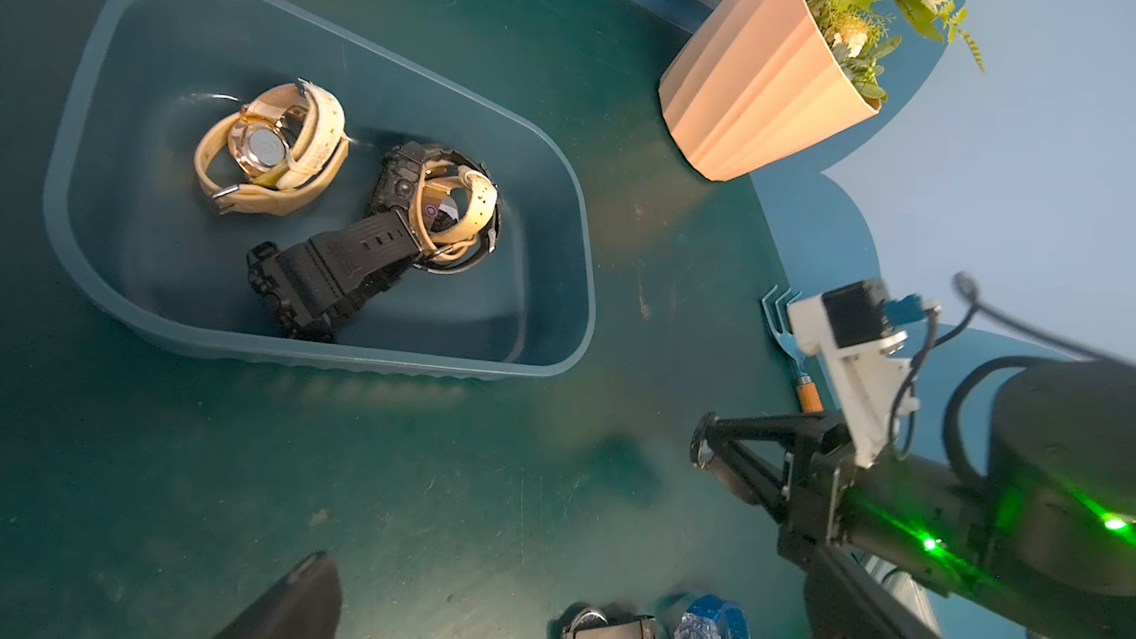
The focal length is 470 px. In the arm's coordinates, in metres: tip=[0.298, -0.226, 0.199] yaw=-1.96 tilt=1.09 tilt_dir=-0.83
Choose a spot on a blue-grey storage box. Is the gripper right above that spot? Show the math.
Blue-grey storage box: pixel (195, 41)
Spot straight below the gripper: (327, 539)
Gap right in the image ≈ -0.111 m
Gap up in the image ≈ 0.195 m
Image right, in the arm's axes = (cos(yaw), sin(yaw)) = (cos(-1.96), sin(-1.96)) = (-0.379, -0.925)
Image up, in the arm's axes = (-sin(yaw), cos(yaw)) = (0.925, -0.379)
Move = gap right · image right + gap up · image up = -0.111 · (-0.379, -0.925) + 0.195 · (0.925, -0.379) = (0.222, 0.029) m
Target = tip + move = (0.298, -0.226) + (0.222, 0.029) = (0.520, -0.197) m
Length of the move = √(0.222² + 0.029²) = 0.224 m
Lined up (within 0.02 m)? 0.224 ≥ 0.02, so no
